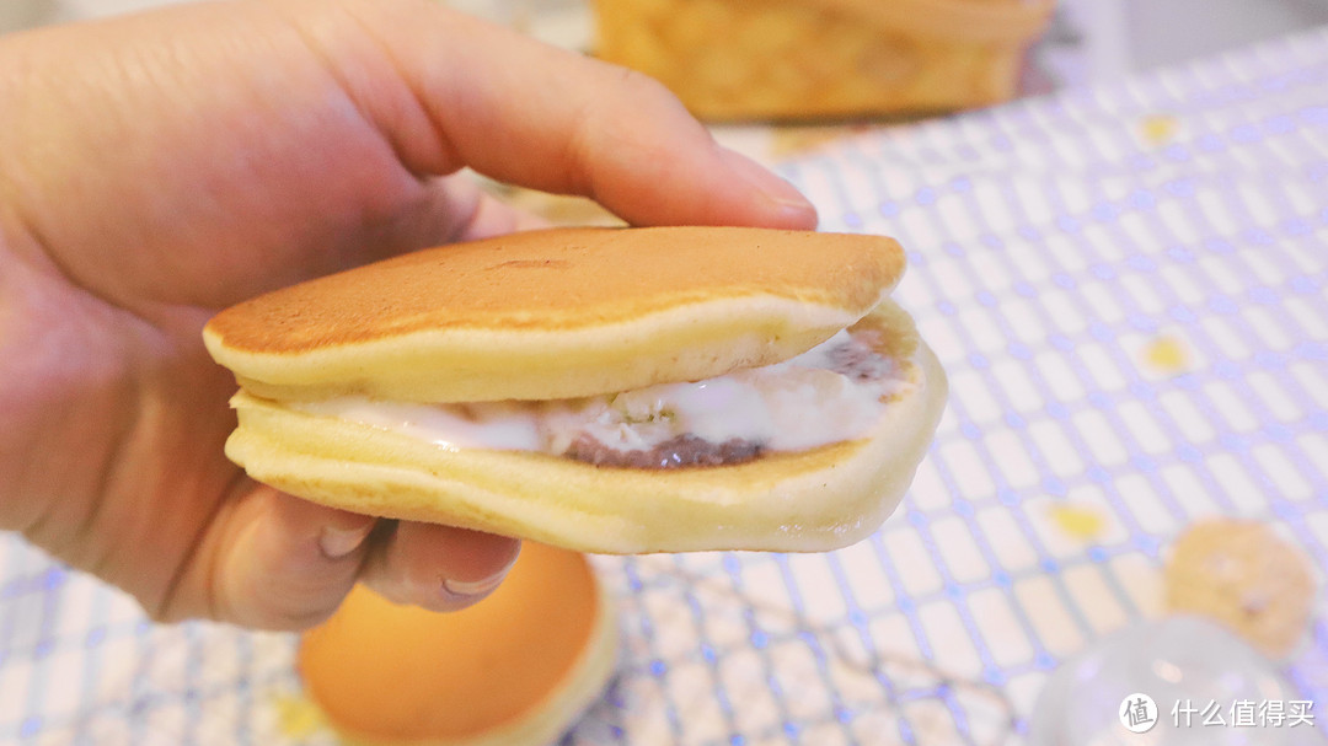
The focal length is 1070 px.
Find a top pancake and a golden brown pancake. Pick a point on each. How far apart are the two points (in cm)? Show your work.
Top pancake: pixel (553, 312), depth: about 13.0 cm
Golden brown pancake: pixel (582, 350), depth: about 12.9 cm
Offset across the image: about 0.6 cm
Depth offset = 13.0 - 12.9 = 0.1 cm
Distance = sqrt(offset across the image^2 + depth offset^2) = sqrt(0.6^2 + 0.1^2) = 0.6 cm
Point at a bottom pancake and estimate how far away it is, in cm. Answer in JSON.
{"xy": [609, 494], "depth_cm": 13.8}
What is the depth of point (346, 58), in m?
0.21
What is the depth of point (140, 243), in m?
0.21
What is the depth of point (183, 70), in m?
0.20
